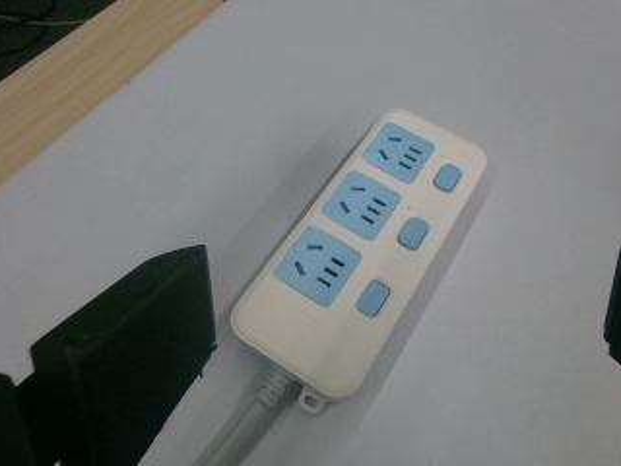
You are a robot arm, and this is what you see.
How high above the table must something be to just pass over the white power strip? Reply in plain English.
The top of the white power strip is 3.2 centimetres above the table.
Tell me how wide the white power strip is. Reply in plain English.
To grasp the white power strip, the gripper must open about 7.0 centimetres.
